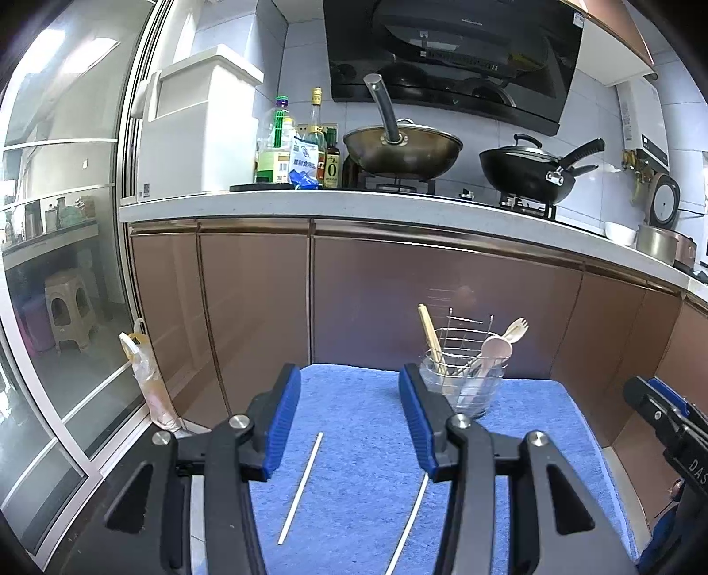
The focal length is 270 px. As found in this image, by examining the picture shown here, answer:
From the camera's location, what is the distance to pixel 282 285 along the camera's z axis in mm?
516

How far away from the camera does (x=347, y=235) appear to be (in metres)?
0.462

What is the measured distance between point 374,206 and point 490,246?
217 millimetres

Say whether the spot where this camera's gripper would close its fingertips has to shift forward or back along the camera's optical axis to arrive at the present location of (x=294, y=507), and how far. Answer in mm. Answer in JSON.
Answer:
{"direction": "forward", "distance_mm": 123}

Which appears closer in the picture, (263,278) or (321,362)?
(263,278)

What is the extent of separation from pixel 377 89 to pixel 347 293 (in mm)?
369

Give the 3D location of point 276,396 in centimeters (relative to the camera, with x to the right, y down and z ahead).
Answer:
(-2.5, 3.4, 8.7)

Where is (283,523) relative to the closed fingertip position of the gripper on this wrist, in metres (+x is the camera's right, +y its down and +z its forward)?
(-0.079, 0.232, 0.101)

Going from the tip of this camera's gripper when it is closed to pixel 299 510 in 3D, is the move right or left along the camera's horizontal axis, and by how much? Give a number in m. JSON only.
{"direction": "left", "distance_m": 0.062}

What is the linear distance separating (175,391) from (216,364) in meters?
0.267

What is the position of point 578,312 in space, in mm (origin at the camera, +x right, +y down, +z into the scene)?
(500, 33, 440)

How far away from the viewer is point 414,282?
1.558 feet

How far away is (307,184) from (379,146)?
224 millimetres

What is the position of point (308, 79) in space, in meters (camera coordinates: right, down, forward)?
(-0.169, -0.872, 0.814)

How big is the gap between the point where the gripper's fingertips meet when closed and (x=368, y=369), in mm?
428

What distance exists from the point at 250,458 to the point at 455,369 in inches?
15.90

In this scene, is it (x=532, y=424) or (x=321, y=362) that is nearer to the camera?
(x=532, y=424)

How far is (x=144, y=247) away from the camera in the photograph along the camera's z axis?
21.12 inches

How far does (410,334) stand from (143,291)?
0.690 metres

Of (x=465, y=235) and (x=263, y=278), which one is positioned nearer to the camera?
(x=465, y=235)

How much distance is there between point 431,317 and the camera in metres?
0.494

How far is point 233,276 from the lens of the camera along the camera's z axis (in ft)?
1.719

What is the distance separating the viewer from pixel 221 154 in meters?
0.488

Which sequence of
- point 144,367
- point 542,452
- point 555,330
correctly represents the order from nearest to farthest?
point 542,452 < point 555,330 < point 144,367

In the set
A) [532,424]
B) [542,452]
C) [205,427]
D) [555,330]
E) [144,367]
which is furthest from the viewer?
[205,427]

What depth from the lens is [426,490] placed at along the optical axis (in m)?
0.283

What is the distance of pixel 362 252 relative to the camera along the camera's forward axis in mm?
469
